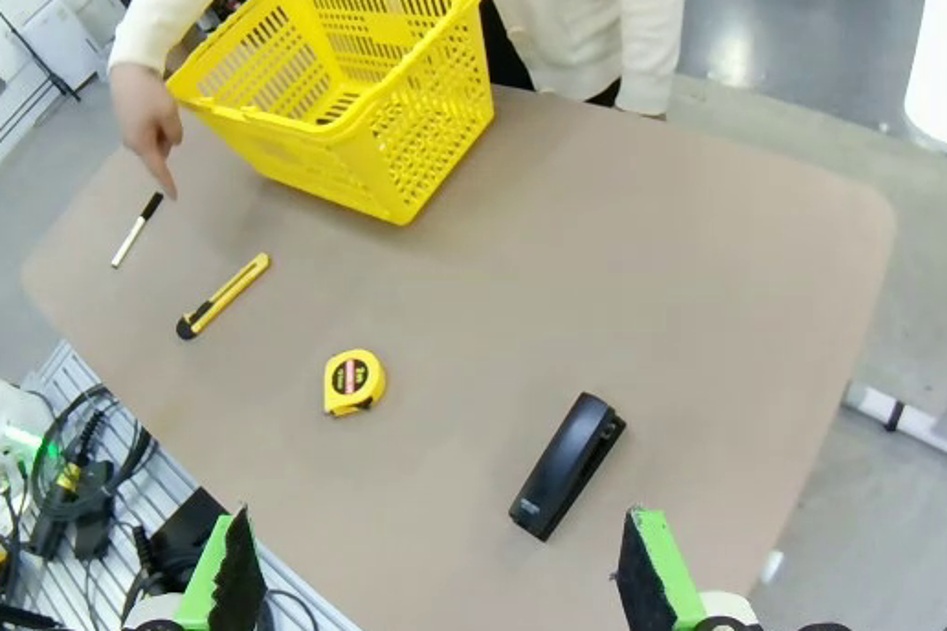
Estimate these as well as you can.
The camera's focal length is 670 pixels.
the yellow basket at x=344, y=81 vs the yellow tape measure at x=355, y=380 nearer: yellow tape measure
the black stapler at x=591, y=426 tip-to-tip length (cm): 11.1
